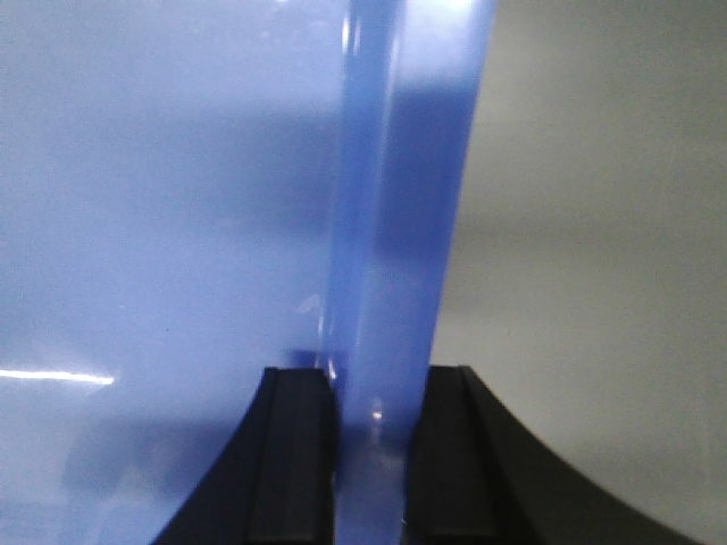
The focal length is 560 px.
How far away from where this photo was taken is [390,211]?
0.284ft

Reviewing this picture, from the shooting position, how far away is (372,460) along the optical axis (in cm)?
9.4

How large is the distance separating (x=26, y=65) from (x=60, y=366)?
0.254 feet

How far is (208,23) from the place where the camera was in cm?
13.0

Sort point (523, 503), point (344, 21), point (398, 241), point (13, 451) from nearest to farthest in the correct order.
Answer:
point (523, 503) → point (398, 241) → point (344, 21) → point (13, 451)

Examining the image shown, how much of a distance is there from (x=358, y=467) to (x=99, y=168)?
95 millimetres

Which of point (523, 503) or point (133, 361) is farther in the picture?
point (133, 361)

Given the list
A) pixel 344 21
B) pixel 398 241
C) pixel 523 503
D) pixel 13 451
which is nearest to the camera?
pixel 523 503

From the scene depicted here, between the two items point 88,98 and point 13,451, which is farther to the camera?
point 13,451

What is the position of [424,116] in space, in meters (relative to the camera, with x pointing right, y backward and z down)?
(0.009, -0.080, -0.020)

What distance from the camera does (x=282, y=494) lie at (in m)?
0.07

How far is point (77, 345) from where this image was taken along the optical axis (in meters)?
0.15

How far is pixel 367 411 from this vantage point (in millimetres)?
92

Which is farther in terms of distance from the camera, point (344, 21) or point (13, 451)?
point (13, 451)

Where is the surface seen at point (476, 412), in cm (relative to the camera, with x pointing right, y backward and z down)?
(1.8, -9.1, 2.6)

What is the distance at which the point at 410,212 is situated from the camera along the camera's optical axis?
86 mm

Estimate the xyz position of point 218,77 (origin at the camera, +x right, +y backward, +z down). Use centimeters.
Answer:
(-3.4, -13.3, -4.2)

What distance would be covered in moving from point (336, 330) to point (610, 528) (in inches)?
3.11

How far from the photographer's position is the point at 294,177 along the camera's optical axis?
0.14 meters

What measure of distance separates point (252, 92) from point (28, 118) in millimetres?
54

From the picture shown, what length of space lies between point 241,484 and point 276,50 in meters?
0.10

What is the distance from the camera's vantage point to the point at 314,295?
149 mm
